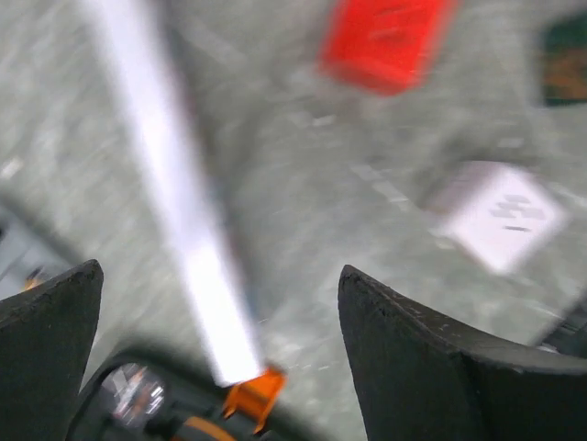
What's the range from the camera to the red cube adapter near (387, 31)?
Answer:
0.235 m
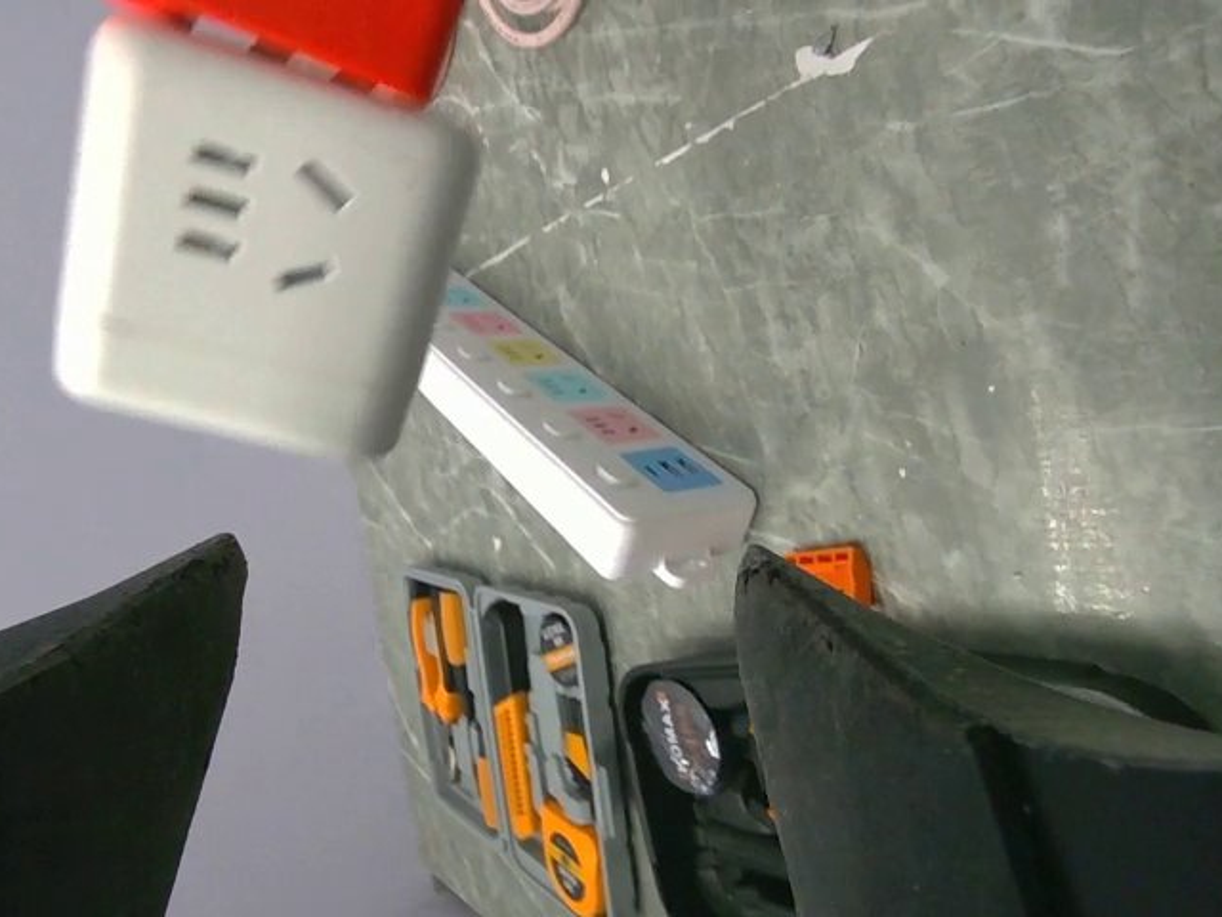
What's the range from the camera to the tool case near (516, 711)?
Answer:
0.539 m
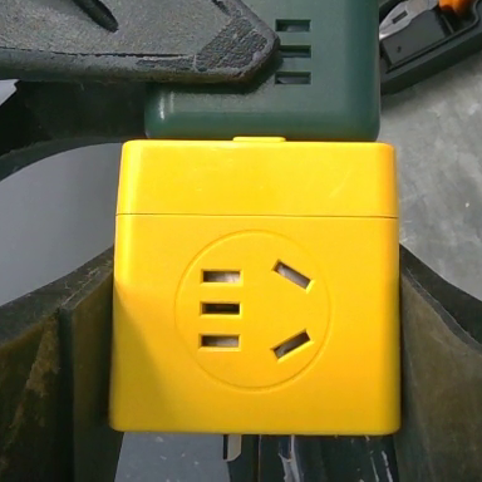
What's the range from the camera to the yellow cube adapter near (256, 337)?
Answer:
0.107 m
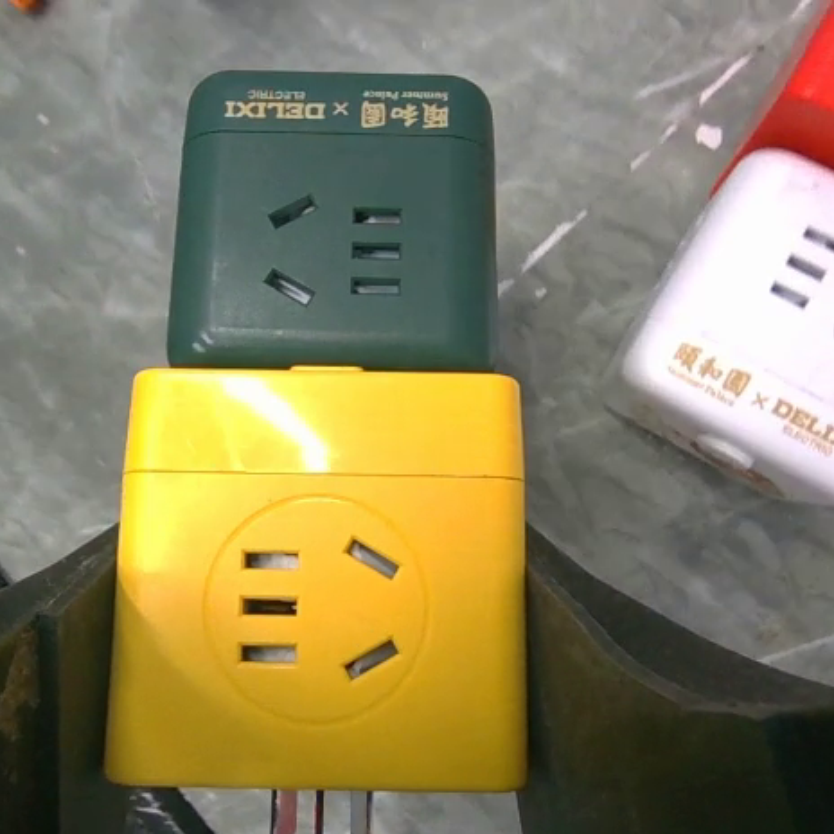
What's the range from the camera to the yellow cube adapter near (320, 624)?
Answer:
0.109 m
